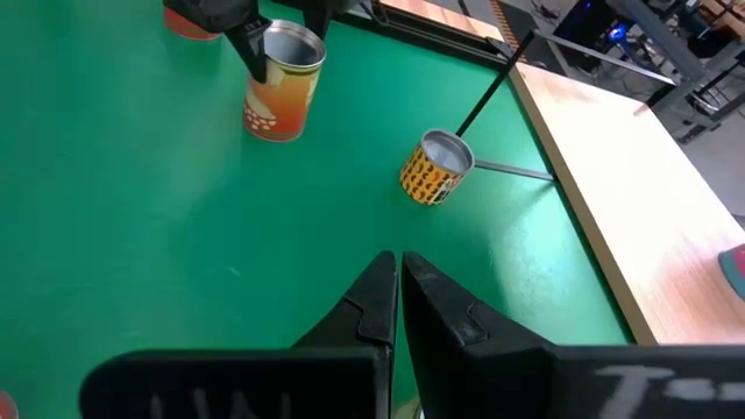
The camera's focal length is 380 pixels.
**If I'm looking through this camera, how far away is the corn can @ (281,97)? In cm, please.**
36 cm from the camera.

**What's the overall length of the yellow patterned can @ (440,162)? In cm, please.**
9 cm or so.

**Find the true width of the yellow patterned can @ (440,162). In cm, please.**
Close to 6 cm.

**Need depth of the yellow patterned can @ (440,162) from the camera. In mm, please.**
Roughly 404 mm from the viewpoint.

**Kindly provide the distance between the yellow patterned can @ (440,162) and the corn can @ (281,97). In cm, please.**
About 18 cm, straight-line.

